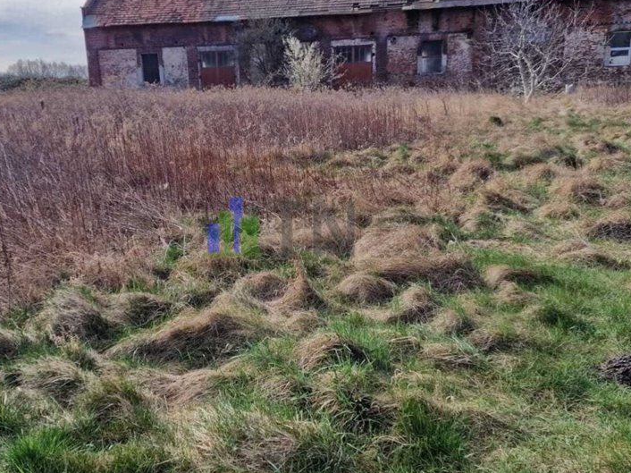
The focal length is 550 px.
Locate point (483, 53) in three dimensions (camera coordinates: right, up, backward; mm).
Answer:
(6590, 7219, -22269)

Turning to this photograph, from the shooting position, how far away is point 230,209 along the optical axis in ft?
20.4

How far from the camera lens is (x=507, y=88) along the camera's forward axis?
2183cm

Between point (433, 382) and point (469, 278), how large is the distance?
5.55 feet

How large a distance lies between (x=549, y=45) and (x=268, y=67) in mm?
10485

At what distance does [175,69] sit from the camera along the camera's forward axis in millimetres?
24022

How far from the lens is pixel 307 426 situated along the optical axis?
8.50 ft

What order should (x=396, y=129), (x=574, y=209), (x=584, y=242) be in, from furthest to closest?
(x=396, y=129) → (x=574, y=209) → (x=584, y=242)

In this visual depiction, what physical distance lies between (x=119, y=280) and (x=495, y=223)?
4.01m

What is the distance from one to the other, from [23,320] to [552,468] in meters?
3.47

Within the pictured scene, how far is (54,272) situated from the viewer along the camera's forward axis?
4.53m

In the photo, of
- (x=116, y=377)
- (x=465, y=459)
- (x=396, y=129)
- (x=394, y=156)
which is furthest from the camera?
(x=396, y=129)

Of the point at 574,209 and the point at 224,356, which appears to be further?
the point at 574,209

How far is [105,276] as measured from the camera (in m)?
4.55

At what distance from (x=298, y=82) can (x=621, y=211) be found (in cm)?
1385

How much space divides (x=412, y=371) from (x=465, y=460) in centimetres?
72

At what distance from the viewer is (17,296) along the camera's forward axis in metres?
4.13

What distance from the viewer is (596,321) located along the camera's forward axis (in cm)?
392

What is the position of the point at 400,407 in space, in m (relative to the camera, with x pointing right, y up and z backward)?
(0.42, -0.84, -2.77)

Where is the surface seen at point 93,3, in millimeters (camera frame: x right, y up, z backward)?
(-9935, 10428, -24091)

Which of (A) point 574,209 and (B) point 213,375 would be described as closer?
(B) point 213,375

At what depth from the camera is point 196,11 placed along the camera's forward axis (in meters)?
23.5

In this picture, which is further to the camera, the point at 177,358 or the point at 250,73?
the point at 250,73
